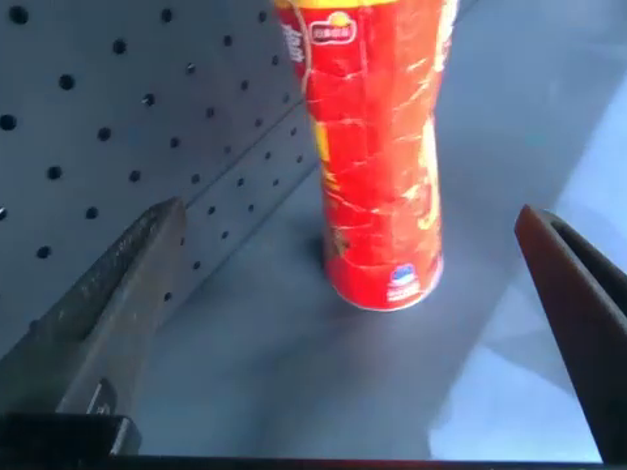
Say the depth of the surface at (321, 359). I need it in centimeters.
22.7 cm
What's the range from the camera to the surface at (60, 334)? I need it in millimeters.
79 mm
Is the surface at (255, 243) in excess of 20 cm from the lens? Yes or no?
yes
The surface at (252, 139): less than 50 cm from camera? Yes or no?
yes
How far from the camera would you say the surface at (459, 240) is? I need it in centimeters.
26.5 cm
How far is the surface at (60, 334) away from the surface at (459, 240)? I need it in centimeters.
23.2 cm
